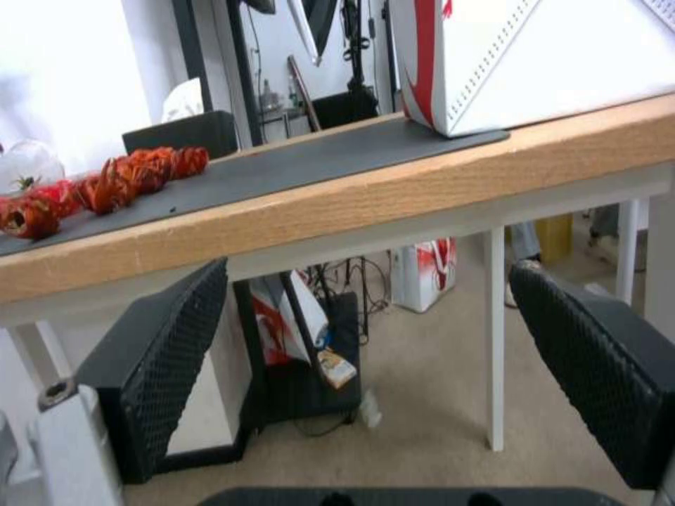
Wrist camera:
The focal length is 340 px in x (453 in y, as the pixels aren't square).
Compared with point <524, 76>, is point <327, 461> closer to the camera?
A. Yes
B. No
B
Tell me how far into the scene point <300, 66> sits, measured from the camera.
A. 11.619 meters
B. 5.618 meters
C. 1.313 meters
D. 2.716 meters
D
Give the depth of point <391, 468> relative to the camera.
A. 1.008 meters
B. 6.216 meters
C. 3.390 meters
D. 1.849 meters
A
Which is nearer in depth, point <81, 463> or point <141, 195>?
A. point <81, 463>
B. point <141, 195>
A
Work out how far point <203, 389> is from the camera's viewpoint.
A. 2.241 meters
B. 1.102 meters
B
